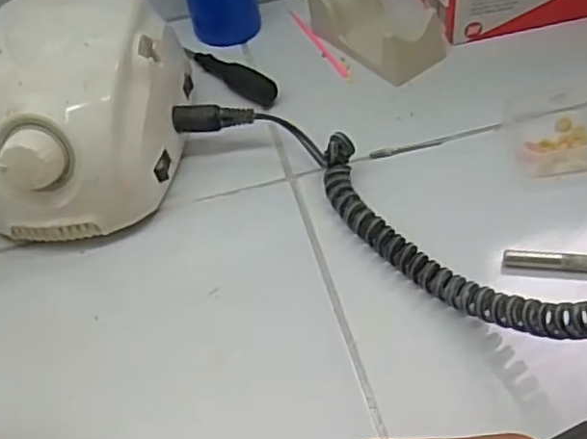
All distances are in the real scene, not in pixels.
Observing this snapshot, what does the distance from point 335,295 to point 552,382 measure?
4.44 inches

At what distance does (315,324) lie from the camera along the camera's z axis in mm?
328

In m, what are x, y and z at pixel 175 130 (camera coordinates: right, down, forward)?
(-0.068, -0.051, 0.397)

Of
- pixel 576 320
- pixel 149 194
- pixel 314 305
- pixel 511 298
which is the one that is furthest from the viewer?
pixel 149 194

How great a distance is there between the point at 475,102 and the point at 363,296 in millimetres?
159

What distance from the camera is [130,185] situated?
361mm

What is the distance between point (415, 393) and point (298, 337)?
0.06 metres

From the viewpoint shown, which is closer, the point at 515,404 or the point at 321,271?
the point at 515,404

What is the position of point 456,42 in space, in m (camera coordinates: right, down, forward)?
(0.112, -0.121, 0.457)

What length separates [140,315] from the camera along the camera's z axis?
1.134 feet

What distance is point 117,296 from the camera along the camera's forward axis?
0.36 meters

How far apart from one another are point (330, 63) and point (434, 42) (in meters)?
0.07

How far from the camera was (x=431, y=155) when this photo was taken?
1.280ft

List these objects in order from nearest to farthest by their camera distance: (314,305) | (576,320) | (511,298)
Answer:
(576,320) < (511,298) < (314,305)

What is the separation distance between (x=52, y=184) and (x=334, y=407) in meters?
0.18

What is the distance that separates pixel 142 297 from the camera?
352 mm

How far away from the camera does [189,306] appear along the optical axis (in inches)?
13.61

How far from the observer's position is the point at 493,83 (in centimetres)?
42.7

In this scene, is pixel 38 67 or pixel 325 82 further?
pixel 325 82

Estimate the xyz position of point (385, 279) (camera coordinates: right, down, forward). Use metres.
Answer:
(0.047, 0.031, 0.338)

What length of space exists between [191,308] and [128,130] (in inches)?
3.88

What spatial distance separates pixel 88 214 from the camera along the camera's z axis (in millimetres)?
362

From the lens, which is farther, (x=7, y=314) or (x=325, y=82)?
(x=325, y=82)
